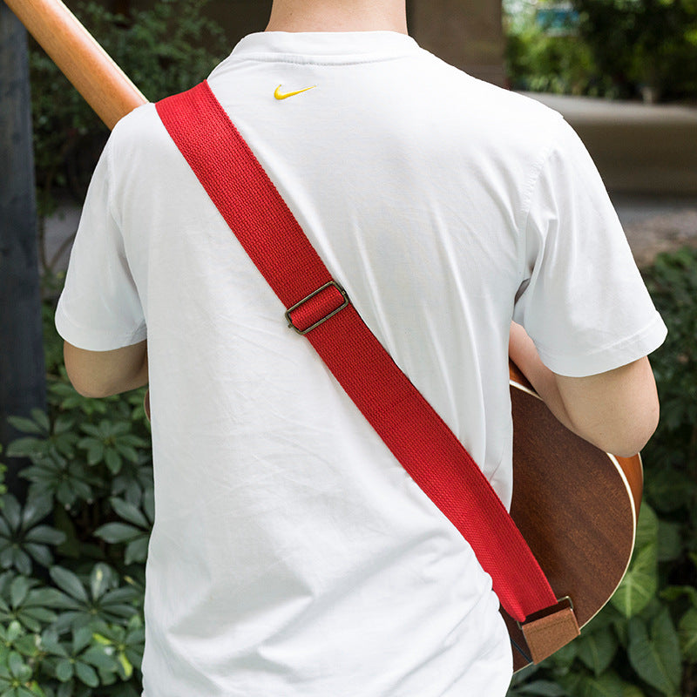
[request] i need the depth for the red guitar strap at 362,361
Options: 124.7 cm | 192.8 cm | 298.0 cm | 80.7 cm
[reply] 124.7 cm
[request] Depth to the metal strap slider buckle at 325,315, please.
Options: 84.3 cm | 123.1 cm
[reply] 123.1 cm
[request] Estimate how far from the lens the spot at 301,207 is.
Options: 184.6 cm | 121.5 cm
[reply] 121.5 cm
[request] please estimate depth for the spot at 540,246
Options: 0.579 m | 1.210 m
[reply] 1.210 m
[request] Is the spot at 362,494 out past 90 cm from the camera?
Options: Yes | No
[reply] Yes
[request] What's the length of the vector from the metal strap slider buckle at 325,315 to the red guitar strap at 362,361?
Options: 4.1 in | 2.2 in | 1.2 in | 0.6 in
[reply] 2.2 in
